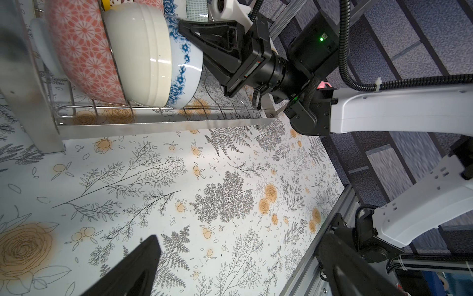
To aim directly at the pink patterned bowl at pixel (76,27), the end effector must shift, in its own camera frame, up.
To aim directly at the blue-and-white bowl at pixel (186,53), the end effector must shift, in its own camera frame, up.
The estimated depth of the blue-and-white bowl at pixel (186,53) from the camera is 19.7 centimeters.
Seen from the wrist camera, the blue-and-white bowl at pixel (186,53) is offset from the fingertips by 6.2 centimeters left.
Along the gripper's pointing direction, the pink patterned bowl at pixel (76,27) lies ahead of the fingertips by 10.4 centimeters.
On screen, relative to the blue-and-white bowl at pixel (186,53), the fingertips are lower.
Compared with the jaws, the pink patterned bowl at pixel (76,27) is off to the left.
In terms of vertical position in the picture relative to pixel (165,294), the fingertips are further up.
